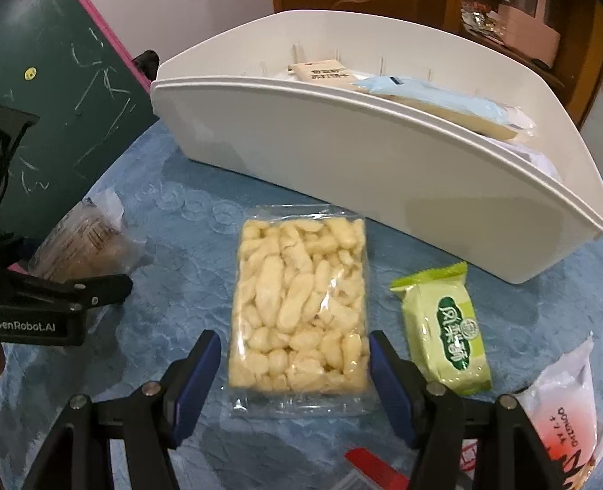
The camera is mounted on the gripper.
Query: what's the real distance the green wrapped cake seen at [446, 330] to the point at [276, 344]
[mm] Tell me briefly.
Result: Just about 81mm.
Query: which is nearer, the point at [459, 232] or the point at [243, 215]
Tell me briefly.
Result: The point at [459, 232] is in front.
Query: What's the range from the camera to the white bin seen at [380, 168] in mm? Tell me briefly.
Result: I'd say 124mm.
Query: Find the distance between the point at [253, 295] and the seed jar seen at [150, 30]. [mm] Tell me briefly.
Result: No seed jar in view, so I can't say.
